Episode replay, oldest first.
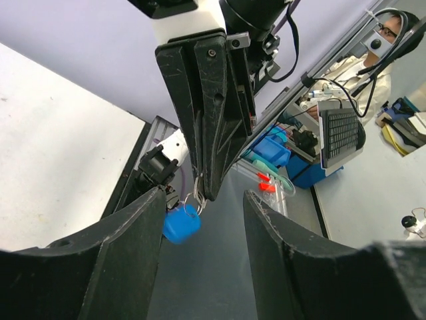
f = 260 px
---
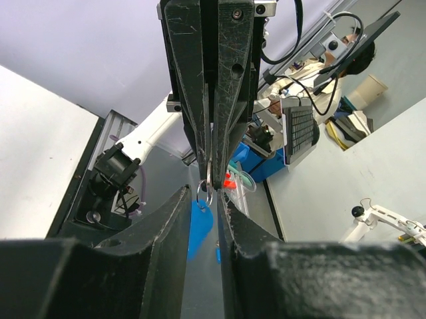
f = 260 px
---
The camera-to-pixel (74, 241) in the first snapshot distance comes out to 7.6 centimetres.
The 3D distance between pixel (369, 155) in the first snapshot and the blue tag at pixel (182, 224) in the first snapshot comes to 278.3 centimetres.
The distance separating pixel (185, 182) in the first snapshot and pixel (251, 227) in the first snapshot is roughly 67.9 centimetres.
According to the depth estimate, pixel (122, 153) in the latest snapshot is 52.5 centimetres from the camera.
